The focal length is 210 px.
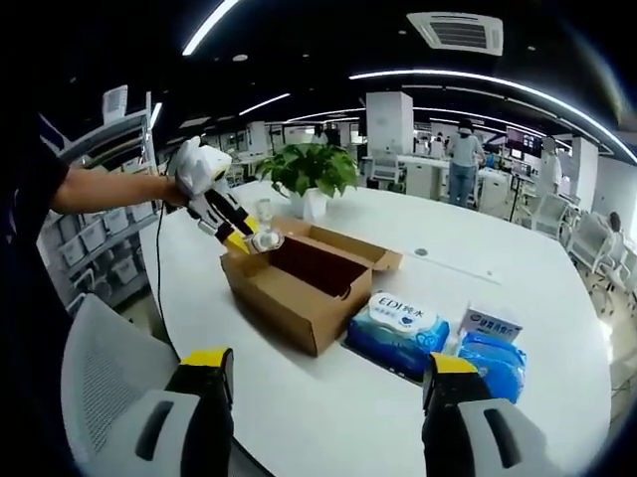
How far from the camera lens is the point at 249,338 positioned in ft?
1.121

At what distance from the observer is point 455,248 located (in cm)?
56.5

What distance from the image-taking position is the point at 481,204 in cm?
237.8

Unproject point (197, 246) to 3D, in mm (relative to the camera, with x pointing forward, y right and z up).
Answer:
(683, -499, 34)

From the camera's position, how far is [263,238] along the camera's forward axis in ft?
1.003

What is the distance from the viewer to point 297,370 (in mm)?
288

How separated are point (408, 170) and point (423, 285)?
295.6 cm

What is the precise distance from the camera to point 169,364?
25.5 centimetres

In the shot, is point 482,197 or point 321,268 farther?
point 482,197

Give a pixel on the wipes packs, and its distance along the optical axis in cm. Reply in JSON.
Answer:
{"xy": [406, 323], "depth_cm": 27.0}

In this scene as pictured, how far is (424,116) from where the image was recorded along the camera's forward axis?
4831 millimetres

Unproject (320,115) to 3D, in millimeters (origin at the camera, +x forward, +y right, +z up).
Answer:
(5208, -251, 4151)

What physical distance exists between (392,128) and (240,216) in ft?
17.743

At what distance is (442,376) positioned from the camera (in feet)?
0.248

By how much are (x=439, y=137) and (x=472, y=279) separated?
6.011 m

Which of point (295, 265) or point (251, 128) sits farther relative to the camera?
point (251, 128)

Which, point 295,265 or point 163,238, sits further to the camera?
point 163,238

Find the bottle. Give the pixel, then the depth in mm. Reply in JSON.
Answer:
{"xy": [264, 239], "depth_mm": 305}

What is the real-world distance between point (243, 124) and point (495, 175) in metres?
6.532

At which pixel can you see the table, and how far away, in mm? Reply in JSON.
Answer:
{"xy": [328, 397], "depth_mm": 246}
